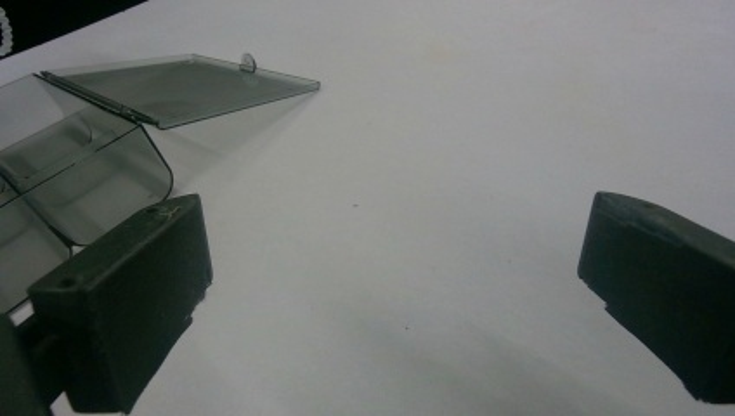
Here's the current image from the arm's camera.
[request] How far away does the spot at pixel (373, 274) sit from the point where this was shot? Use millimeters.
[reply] 155 mm
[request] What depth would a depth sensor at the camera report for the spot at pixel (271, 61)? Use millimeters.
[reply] 338 mm
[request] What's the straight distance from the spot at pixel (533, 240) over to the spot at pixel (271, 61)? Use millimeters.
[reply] 280 mm
